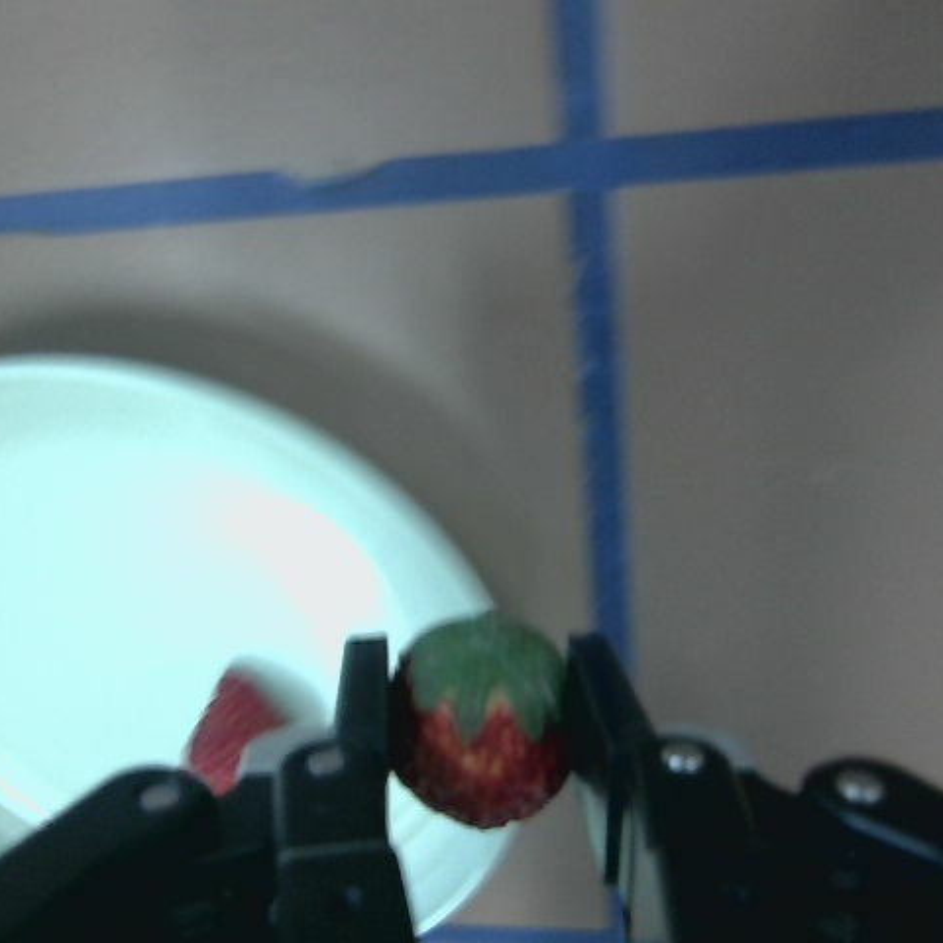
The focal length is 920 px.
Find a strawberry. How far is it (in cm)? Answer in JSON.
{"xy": [480, 682], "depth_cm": 13.6}
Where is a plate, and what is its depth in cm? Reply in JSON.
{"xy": [30, 554], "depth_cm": 23.7}
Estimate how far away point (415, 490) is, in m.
0.219
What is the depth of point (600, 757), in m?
0.125
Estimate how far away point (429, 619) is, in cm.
23.2
